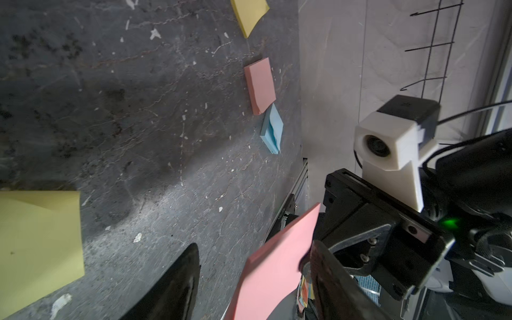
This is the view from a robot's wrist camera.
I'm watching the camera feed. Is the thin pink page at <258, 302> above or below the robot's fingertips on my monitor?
Below

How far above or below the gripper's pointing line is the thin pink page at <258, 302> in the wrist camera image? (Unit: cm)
Down by 3.2 cm

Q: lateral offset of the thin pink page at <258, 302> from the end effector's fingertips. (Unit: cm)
Right by 0.2 cm

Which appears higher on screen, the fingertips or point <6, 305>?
The fingertips

